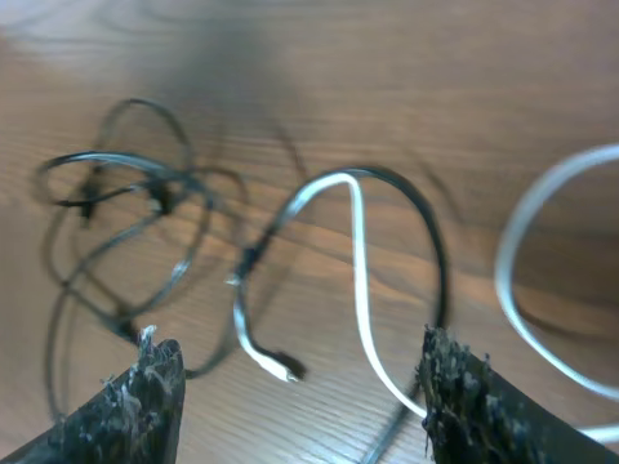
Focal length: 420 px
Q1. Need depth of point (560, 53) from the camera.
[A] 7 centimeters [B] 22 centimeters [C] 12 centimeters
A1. B

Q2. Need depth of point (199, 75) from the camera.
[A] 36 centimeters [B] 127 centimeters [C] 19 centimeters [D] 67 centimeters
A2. A

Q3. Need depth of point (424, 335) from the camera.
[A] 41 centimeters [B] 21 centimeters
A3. B

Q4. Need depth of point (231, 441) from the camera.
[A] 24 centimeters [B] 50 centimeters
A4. A

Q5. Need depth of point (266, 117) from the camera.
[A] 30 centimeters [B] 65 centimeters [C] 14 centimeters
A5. A

